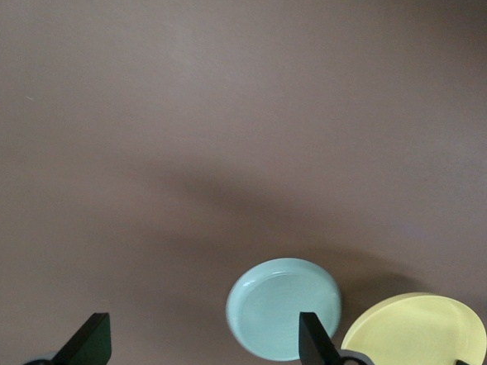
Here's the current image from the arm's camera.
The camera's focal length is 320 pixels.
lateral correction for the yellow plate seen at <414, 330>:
right
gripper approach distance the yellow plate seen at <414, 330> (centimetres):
29
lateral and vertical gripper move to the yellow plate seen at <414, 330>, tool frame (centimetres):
29 right / 16 down
